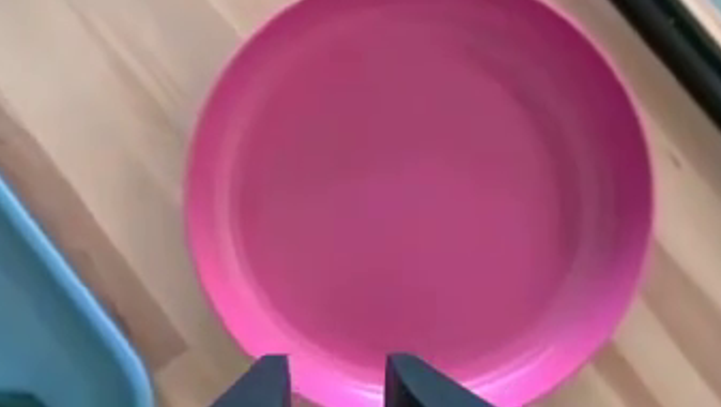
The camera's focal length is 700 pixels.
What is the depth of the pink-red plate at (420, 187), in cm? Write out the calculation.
True span ≈ 24.9 cm
Edges: (188, 215), (650, 169)
Apparent span = √((650 − 188)² + (215 − 169)²) = 464 px
Depth = focal length × true span / apparent span = 700 × 24.9 / 464 = 37.6 cm
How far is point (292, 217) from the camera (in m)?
0.404
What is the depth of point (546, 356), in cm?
37.1
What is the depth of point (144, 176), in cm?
41.7
